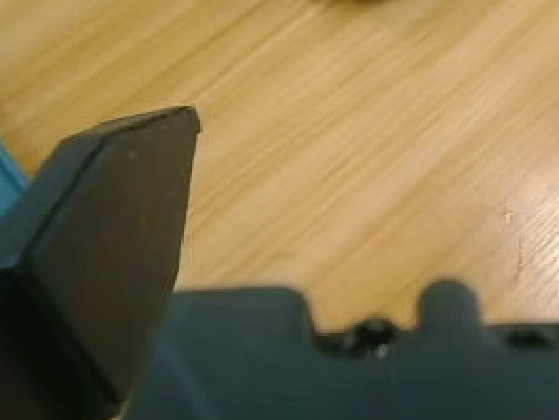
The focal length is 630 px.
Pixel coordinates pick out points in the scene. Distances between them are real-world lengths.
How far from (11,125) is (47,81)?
0.02 m

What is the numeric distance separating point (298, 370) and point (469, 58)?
255 millimetres

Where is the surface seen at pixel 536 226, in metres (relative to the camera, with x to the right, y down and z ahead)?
(0.111, 0.008, 0.259)

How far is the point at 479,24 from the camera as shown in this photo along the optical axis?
0.28 metres

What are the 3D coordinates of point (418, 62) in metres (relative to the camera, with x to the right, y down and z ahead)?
(0.063, -0.068, 0.281)

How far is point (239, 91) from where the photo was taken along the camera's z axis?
11.26 inches

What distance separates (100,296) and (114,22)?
231 mm

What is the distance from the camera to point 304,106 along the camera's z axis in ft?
0.92

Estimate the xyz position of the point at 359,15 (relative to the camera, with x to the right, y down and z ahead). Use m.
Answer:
(0.036, -0.091, 0.289)

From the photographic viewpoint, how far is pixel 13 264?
8.1cm

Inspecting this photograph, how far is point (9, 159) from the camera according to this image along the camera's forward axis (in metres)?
0.28

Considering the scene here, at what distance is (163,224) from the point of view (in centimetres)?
11.3

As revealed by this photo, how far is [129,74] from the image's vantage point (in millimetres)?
292

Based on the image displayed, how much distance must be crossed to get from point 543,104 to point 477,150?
40 millimetres

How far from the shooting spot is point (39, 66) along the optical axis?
0.30 meters

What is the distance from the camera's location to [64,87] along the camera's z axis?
29.4 cm

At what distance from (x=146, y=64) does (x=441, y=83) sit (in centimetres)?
13.2
